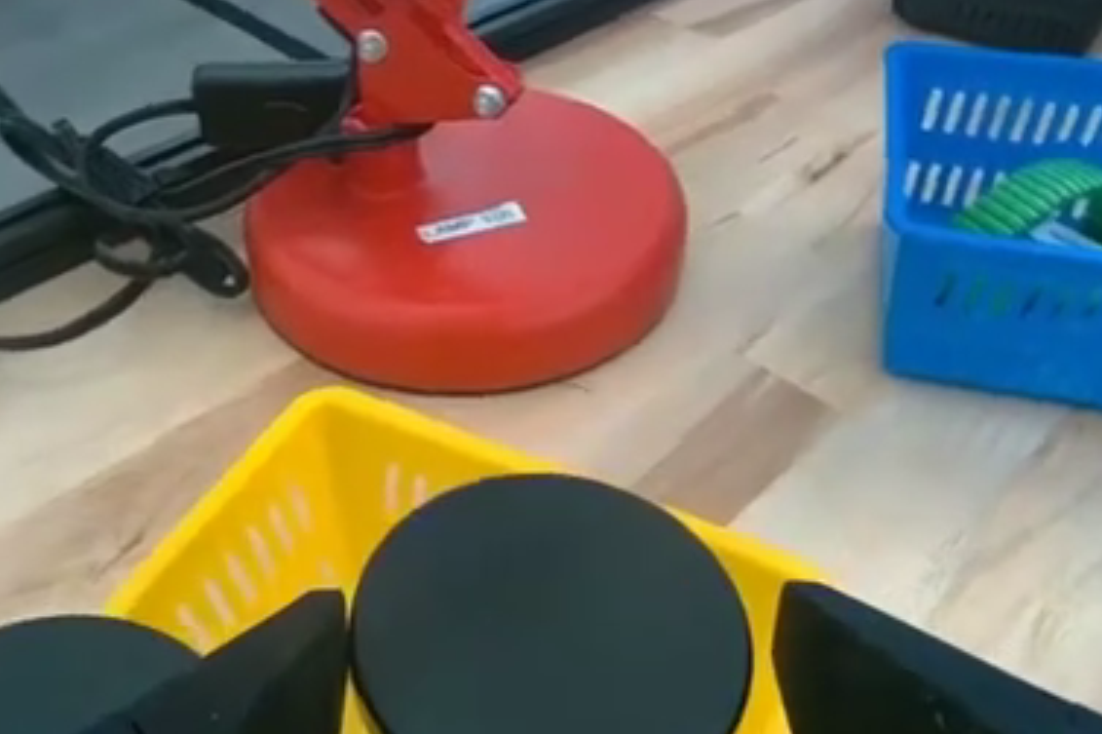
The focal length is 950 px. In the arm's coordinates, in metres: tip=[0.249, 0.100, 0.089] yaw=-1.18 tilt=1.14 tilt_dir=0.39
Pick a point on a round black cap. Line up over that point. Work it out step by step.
Round black cap: pixel (548, 621)
Where the gripper would land: (572, 624)
Offset right in the image ≈ -0.004 m
Offset up in the image ≈ -0.009 m
Image right, in the arm's axes = (cos(yaw), sin(yaw)) = (cos(-1.18), sin(-1.18)) = (0.381, -0.925)
Image up, in the arm's axes = (-sin(yaw), cos(yaw)) = (0.925, 0.381)
Move = offset right · image right + offset up · image up = -0.004 · (0.381, -0.925) + (-0.009) · (0.925, 0.381) = (-0.010, 0.000) m
New position = tip + move = (0.249, 0.100) + (-0.010, 0.000) = (0.239, 0.100) m
Length of the move = √((-0.010)² + 0.000²) = 0.010 m
Lined up before moving (within 0.02 m)? 0.010 < 0.02, so yes
